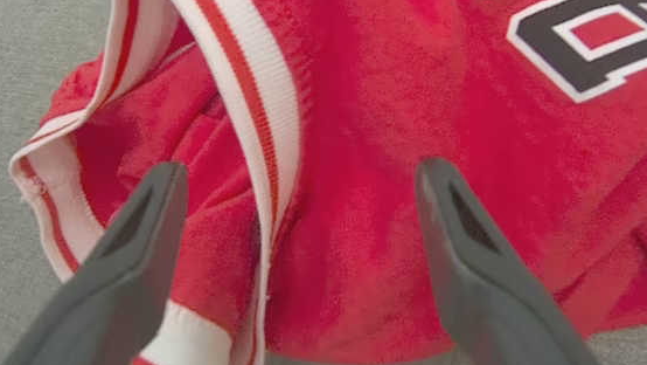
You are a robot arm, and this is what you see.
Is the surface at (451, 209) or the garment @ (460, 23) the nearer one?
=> The surface at (451, 209) is the nearer one.
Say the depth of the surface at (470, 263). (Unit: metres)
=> Roughly 0.085 m.
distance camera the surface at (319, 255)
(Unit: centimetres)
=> Estimated at 14.7 cm.
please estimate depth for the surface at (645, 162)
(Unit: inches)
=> The surface at (645, 162) sits about 5.3 in away.
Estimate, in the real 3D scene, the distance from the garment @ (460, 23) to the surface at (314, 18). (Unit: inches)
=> Somewhere around 1.5 in.
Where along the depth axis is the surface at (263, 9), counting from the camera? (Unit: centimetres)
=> Maybe 12.1 cm.
